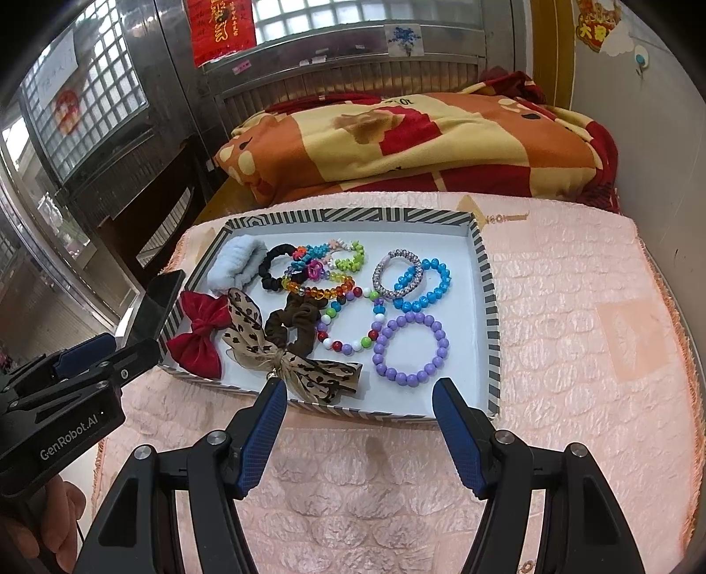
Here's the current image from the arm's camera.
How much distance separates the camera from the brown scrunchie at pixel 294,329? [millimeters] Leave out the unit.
253
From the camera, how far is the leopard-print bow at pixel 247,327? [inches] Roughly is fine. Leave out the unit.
9
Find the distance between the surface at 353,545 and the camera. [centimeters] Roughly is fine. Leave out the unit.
15
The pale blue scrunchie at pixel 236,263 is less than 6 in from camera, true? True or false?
False
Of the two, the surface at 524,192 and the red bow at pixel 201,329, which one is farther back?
surface at 524,192
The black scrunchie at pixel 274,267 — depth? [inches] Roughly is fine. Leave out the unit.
12
